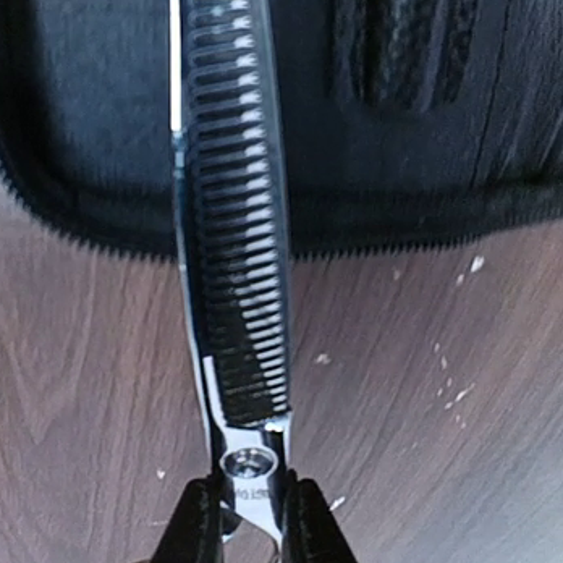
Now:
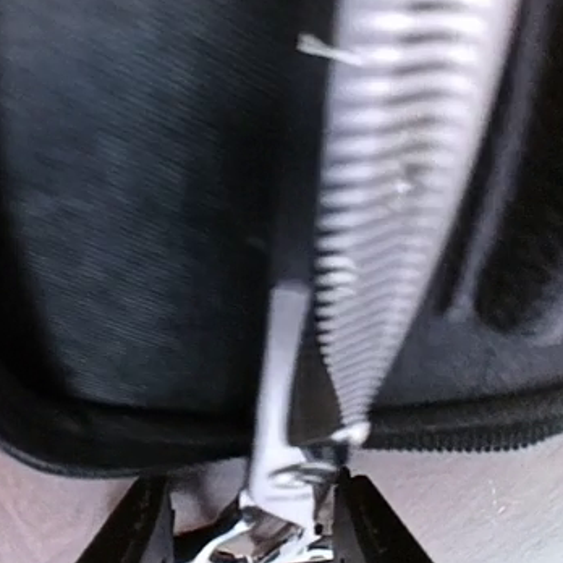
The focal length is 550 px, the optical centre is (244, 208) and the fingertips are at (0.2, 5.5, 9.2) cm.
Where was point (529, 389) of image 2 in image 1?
[430, 191]
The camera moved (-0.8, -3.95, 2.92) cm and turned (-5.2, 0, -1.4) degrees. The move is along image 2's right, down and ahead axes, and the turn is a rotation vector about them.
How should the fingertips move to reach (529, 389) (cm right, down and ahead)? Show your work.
Same point in image 1: (430, 191)
Lens distortion: too large to triangulate
Depth ≈ 7.3 cm
Right of the camera ≈ 4.4 cm
Down from the camera ≈ 2.8 cm
From the fingertips = (right, down, depth) - fingertips = (4.4, 2.8, 7.3) - (0.2, 5.5, 9.2) = (4.2, -2.7, -1.9) cm
Between the fingers? no
